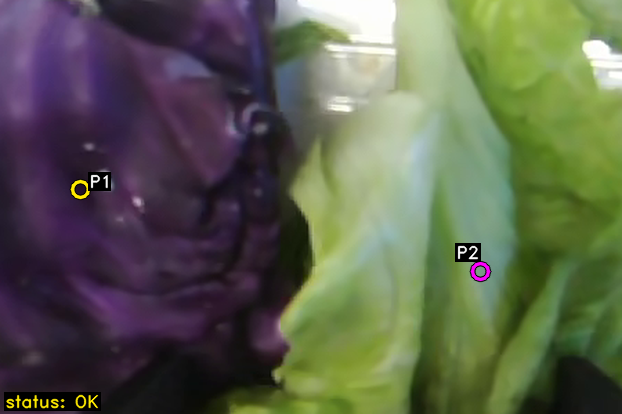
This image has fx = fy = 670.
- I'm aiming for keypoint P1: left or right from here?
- left
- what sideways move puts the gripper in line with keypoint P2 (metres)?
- 0.016 meters to the right
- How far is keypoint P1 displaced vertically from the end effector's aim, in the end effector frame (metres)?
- 0.044 meters up
